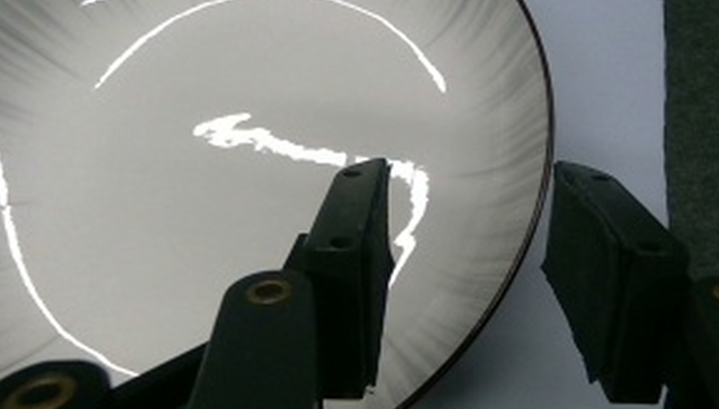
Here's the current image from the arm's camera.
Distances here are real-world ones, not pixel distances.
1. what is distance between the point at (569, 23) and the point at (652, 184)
6.3 cm
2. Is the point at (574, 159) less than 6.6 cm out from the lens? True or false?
False
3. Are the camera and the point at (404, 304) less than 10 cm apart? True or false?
False
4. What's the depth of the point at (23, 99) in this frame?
18.5 cm
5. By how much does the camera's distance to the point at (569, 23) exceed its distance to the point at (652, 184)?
2.6 cm
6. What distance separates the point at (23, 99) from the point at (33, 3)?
3.1 cm
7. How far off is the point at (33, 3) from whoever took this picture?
18.3 cm
